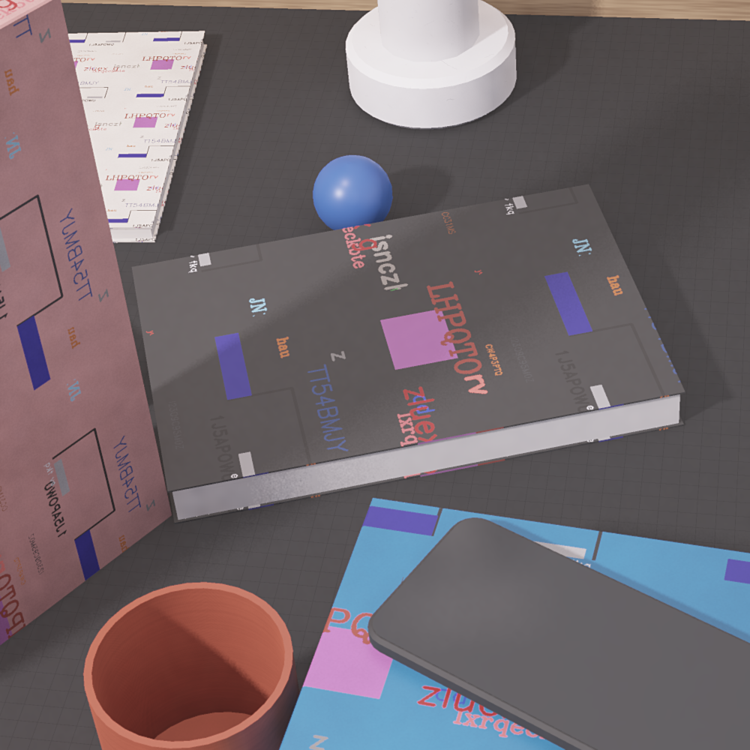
Calculate the distance from the point at <606, 418> to the ball at pixel <352, 193>. In inches, please. Return JSON.
Answer:
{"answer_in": 7.9}
Of the point at <722, 584> and the point at <146, 156>, which lies nearer to the camera? Return JSON.
Answer:
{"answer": "point at <722, 584>"}
Where along the depth axis is the ball at pixel <352, 193>, counting from the camera? In inches, please. Return JSON.
Answer:
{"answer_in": 40.3}
Figure out whether the point at <606, 418> or the point at <568, 1> is nearer the camera. Return JSON.
Answer:
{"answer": "point at <606, 418>"}
